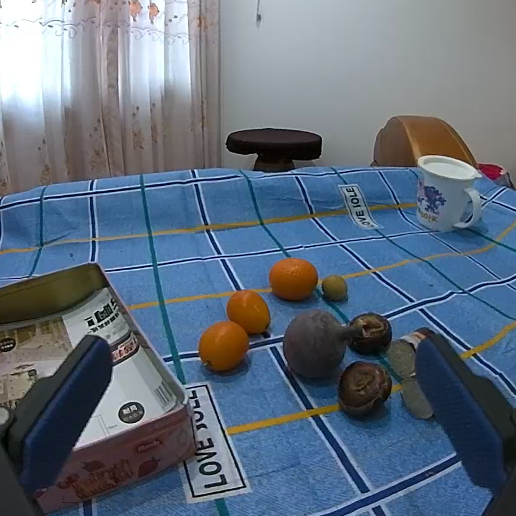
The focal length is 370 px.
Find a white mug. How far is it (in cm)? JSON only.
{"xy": [446, 179], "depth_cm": 47.9}
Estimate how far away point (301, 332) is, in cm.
24.8
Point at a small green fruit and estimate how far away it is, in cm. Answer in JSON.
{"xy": [333, 284], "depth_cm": 35.3}
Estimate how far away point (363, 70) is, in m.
2.345
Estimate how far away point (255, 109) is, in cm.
262.2
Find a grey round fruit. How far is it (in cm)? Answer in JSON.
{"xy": [314, 341], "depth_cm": 24.2}
